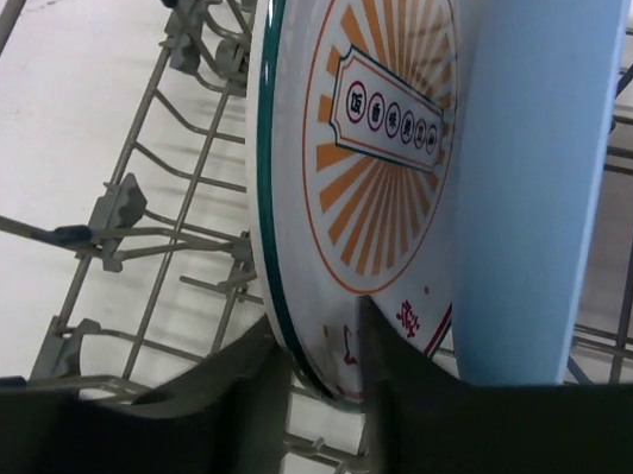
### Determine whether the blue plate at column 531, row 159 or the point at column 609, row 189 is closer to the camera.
the blue plate at column 531, row 159

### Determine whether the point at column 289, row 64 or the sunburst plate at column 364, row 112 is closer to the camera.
the point at column 289, row 64

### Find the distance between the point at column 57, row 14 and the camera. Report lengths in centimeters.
36 centimeters

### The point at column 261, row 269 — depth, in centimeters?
11 centimeters

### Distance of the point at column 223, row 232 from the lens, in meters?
0.29 meters

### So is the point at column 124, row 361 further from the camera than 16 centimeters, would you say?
yes

